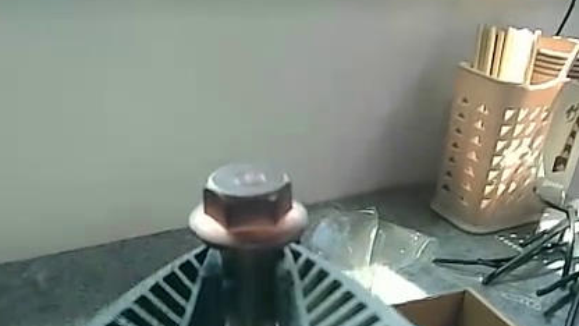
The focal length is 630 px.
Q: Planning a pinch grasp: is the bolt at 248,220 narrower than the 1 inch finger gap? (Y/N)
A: Y
